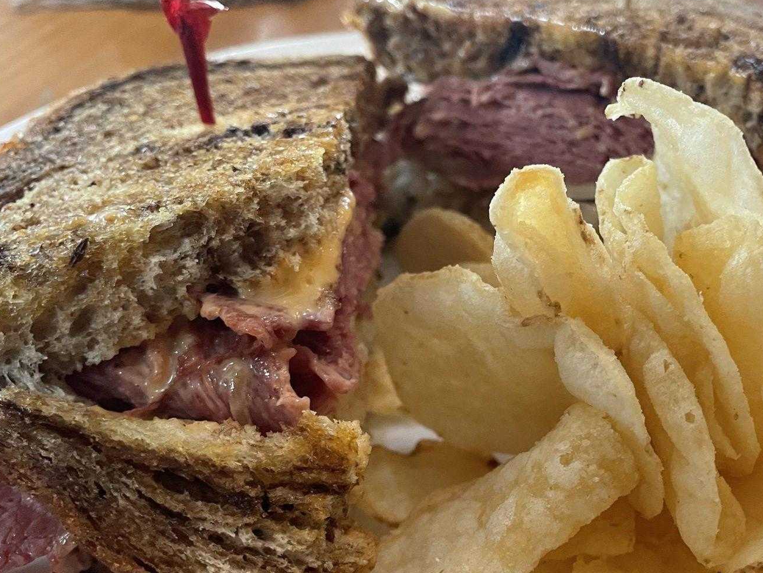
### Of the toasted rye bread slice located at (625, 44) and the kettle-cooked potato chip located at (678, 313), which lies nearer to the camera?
The kettle-cooked potato chip

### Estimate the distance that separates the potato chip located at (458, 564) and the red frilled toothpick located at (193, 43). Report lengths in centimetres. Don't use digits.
Eleven centimetres

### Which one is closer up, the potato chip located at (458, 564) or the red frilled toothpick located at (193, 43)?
The potato chip

